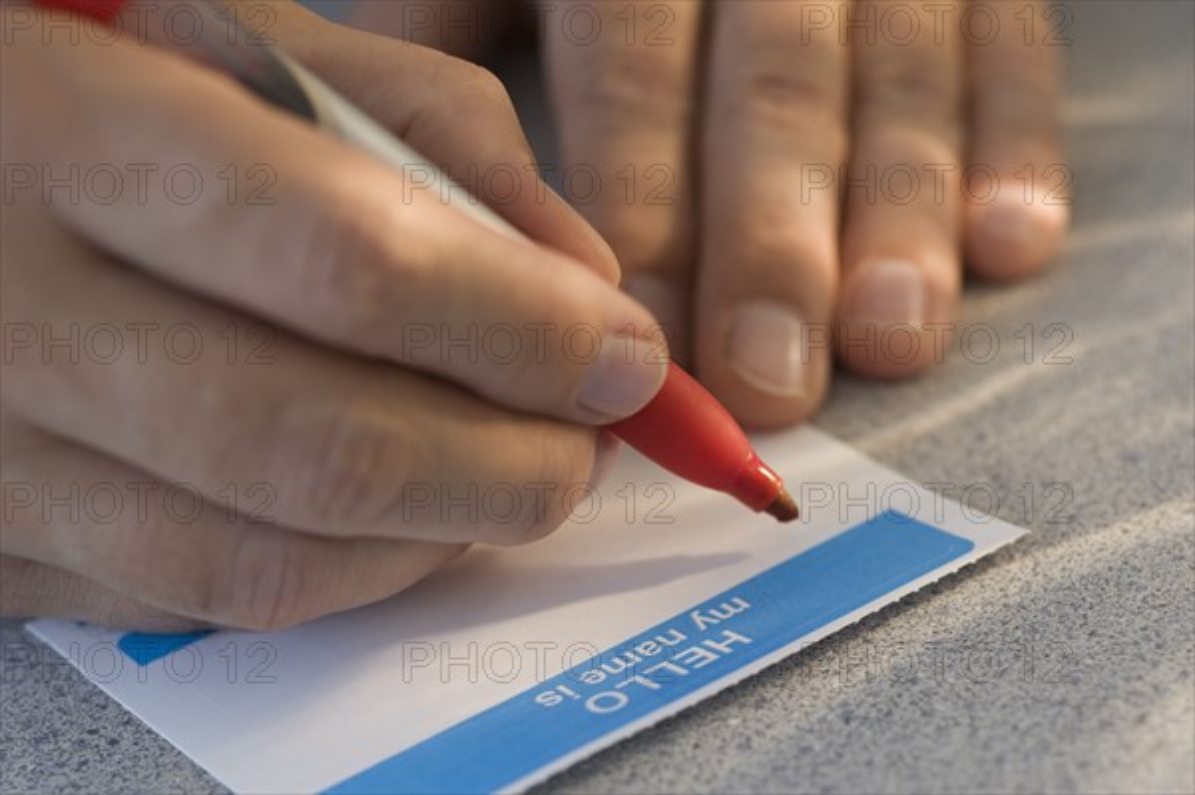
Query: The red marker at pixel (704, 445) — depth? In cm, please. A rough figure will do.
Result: 28 cm from the camera.
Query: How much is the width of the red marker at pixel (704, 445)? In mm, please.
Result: Looks like 10 mm.
